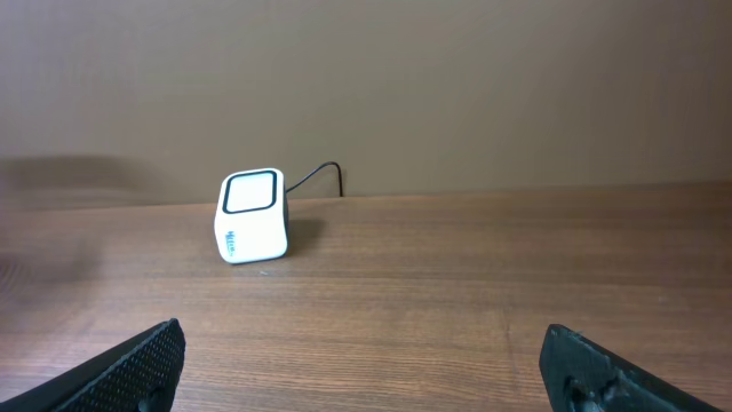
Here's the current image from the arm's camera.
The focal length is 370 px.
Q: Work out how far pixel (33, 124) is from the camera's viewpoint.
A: 0.668 metres
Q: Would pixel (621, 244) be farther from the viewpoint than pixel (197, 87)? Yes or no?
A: no
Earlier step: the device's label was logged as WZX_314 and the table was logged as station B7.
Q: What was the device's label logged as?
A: WZX_314
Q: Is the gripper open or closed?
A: The gripper is open, with its two fingers wide apart.
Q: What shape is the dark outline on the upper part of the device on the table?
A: A rounded square
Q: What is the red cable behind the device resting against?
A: The cable behind the device is black, not red.
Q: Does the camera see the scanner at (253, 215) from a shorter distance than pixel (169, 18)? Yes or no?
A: yes
